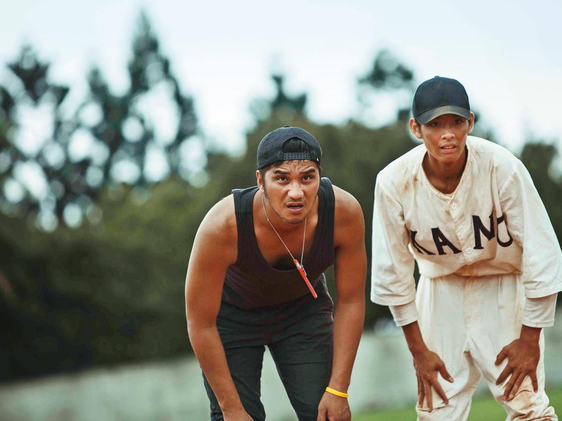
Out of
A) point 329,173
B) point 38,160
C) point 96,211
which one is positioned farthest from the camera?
point 38,160

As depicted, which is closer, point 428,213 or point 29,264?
point 428,213

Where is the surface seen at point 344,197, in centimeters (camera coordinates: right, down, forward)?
(35, -7, 456)

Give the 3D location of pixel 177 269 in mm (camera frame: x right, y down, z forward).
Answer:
(-2606, 1475, 20587)

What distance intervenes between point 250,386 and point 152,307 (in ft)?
51.7

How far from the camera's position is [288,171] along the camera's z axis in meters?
4.26

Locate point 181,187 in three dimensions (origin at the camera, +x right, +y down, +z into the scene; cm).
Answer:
(-385, -89, 3167)

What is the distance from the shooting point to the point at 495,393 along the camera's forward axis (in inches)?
194

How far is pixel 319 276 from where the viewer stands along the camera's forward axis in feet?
15.9

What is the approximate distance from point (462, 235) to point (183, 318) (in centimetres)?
1546

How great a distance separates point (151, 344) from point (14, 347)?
341cm

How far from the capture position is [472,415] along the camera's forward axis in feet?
40.3

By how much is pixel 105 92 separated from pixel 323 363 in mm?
41124

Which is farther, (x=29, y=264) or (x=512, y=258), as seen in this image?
(x=29, y=264)

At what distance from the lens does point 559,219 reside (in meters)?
18.5

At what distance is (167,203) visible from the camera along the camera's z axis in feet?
102

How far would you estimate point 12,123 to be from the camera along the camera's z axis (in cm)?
2514

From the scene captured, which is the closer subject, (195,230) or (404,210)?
(404,210)

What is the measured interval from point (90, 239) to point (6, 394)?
534cm

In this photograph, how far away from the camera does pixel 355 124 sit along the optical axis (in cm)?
2088

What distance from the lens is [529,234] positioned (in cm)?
457

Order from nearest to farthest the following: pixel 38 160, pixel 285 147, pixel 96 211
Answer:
pixel 285 147
pixel 96 211
pixel 38 160

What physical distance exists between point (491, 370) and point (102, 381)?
1325 cm
